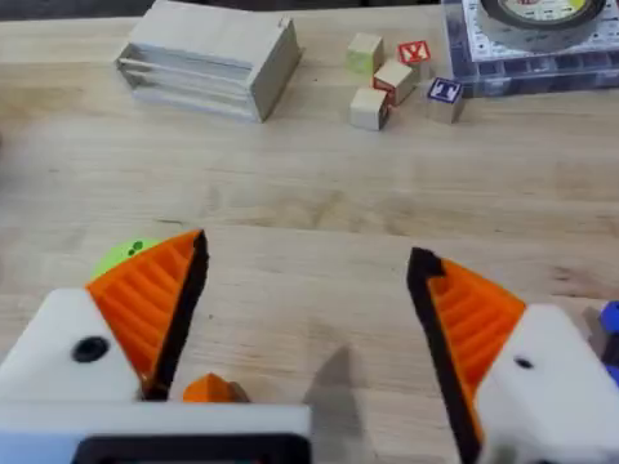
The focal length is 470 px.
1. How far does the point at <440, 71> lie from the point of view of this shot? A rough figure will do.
Close to 51 centimeters.
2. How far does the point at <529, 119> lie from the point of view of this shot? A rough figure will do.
Close to 47 centimeters.
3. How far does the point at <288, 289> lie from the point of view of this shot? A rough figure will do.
Close to 42 centimeters.
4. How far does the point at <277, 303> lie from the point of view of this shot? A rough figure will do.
Close to 42 centimeters.
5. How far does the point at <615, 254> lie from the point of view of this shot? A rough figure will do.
Close to 39 centimeters.
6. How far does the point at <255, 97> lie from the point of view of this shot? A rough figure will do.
Close to 49 centimeters.
